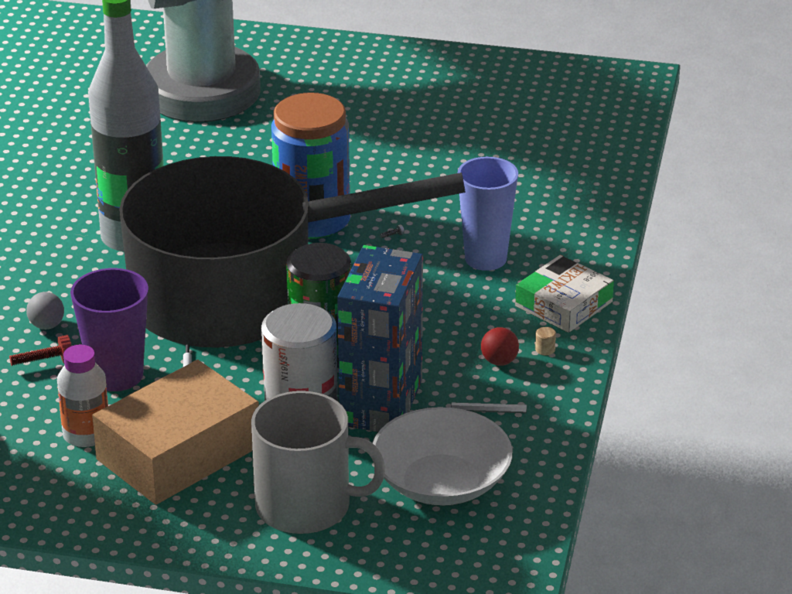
If you measured straight from the box at pixel 564,293 to the spot at pixel 293,59 with a ruler, what would you get?
~2.1 ft

How far apart, point to point, are the bottle at pixel 80,394 and the spot at pixel 93,216?
~1.4 ft

Not the pixel distance, the real one: how far is the spot at pixel 495,250 from the bowl at pixel 443,455?
~1.1 ft

Range to the spot at pixel 93,216?
~9.0 ft

